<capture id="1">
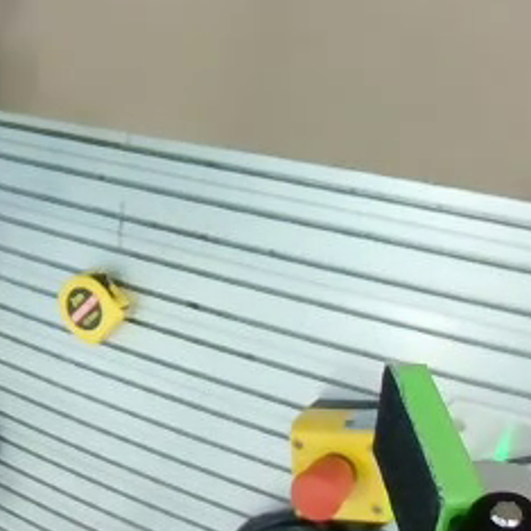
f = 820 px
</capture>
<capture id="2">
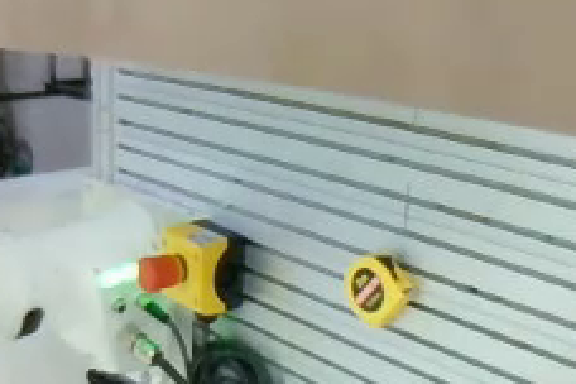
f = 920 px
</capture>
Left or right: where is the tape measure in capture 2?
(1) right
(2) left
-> 1
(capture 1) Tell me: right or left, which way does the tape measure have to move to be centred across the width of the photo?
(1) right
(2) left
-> 1
